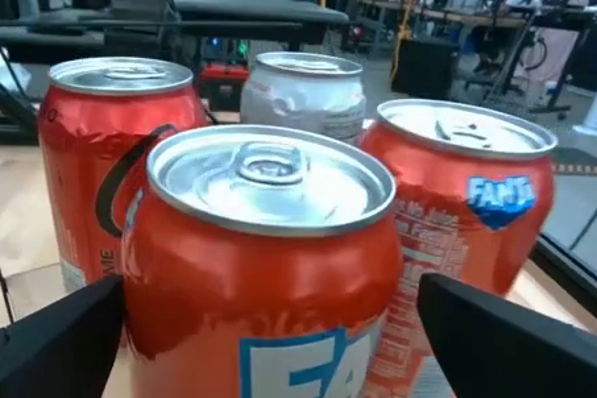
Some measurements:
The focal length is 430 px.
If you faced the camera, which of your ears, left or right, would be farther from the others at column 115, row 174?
Left
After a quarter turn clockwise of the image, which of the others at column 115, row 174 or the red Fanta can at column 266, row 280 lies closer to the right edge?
The others
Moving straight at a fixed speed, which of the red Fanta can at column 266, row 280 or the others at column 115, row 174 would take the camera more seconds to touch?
The others
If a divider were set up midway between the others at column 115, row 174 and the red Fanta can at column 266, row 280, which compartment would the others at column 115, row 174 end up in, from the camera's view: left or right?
Left
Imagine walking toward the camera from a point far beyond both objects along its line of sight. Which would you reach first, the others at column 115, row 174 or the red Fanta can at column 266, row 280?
The others
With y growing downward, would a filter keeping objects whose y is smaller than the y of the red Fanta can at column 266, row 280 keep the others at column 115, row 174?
Yes
